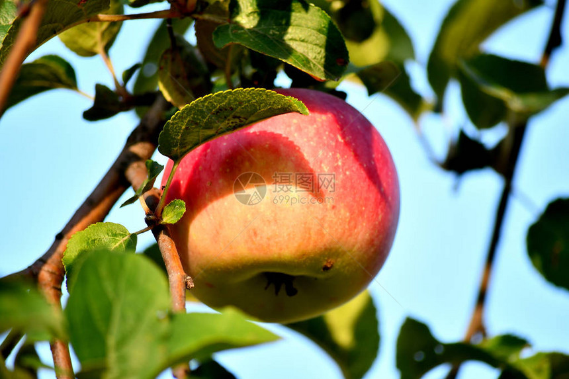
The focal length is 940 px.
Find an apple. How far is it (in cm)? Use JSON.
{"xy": [287, 211], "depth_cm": 30.1}
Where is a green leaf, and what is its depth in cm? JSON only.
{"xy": [220, 117], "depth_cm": 28.6}
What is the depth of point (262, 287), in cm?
34.0
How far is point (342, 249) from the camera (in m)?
0.313
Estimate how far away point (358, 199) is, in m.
0.314
